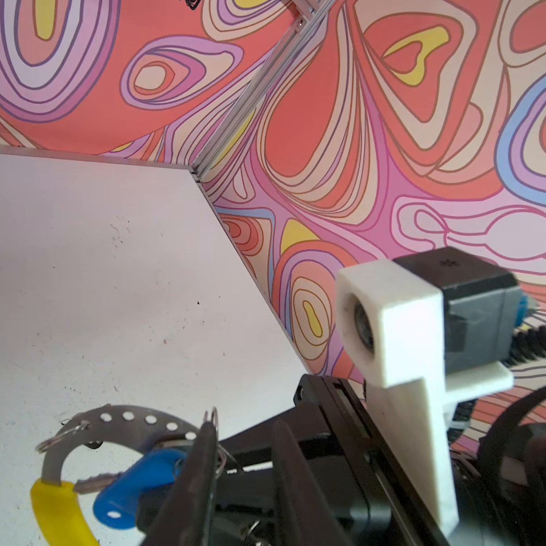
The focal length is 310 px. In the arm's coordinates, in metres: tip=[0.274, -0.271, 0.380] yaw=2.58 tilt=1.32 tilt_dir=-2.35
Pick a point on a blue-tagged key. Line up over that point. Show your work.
Blue-tagged key: at (136, 477)
Going straight down, the gripper lands at: (170, 474)
Gap right in the picture ≈ -0.011 m
Gap up in the picture ≈ -0.001 m
Picture right, in the arm's axes = (cos(yaw), sin(yaw)) = (cos(2.58), sin(2.58)) = (-0.846, 0.533)
Picture up, in the arm's axes = (-sin(yaw), cos(yaw)) = (-0.533, -0.846)
Move = gap right · picture right + gap up · picture up = -0.011 · (-0.846, 0.533) + (-0.001) · (-0.533, -0.846) = (0.010, -0.005) m
Goal = tip + move = (0.274, -0.271) + (0.010, -0.005) = (0.284, -0.276) m
Length of the move = √(0.010² + (-0.005)²) = 0.011 m
Lined up to begin with (within 0.02 m)? 0.011 < 0.02, so yes
